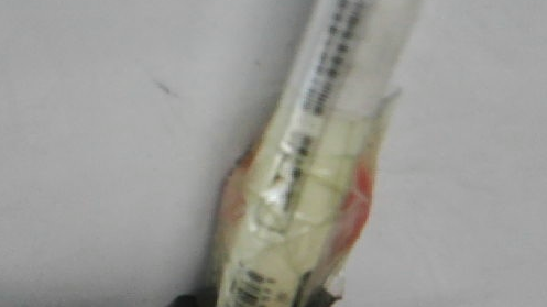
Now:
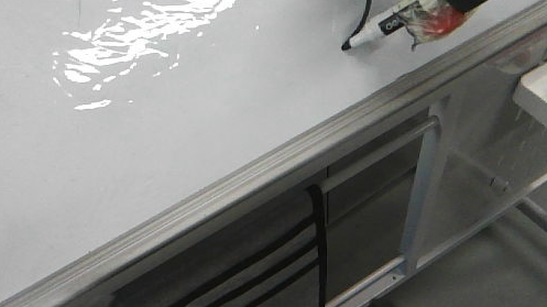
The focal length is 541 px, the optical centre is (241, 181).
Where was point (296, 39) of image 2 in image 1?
out of view
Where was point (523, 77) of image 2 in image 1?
out of view
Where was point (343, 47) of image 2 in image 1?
out of view
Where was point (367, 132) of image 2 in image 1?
out of view
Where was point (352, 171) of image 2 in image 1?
out of view
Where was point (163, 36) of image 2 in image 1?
out of view
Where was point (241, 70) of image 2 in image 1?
out of view
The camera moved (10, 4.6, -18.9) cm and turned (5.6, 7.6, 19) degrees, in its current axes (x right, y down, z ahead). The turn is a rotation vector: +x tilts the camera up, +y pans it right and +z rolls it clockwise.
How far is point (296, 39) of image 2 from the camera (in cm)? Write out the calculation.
Same point in image 1: out of view, so can't triangulate
Depth: about 34.4 cm
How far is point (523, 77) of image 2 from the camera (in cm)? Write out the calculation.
Same point in image 1: out of view, so can't triangulate
Depth: about 54.7 cm
